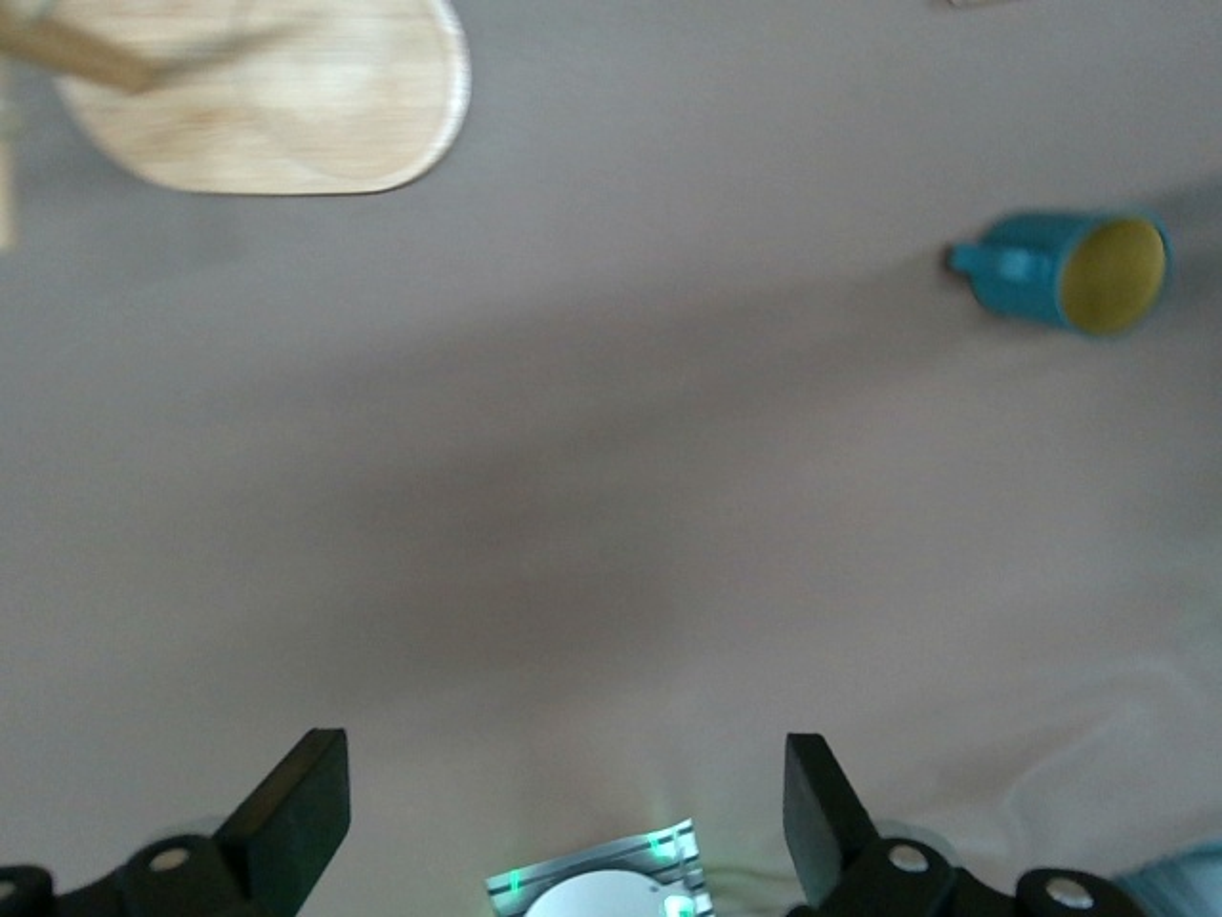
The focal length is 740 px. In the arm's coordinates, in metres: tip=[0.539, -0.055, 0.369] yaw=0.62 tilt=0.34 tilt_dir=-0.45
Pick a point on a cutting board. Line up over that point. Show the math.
Cutting board: pixel (281, 96)
Spot straight below the gripper: (507, 355)
Gap right in the picture ≈ -0.119 m
Gap up in the picture ≈ 0.161 m
Picture right, in the arm's axes = (cos(yaw), sin(yaw)) = (cos(0.62), sin(0.62)) = (0.814, 0.581)
Picture up, in the arm's axes = (-sin(yaw), cos(yaw)) = (-0.581, 0.814)
Move = gap right * picture right + gap up * picture up = -0.119 * (0.814, 0.581) + 0.161 * (-0.581, 0.814) = (-0.190, 0.062) m
New position = tip + move = (0.539, -0.055) + (-0.190, 0.062) = (0.349, 0.007) m
Distance to move = sqrt((-0.190)^2 + 0.062^2) = 0.200 m
Lined up before the move (within 0.02 m)? 0.200 >= 0.02, so no
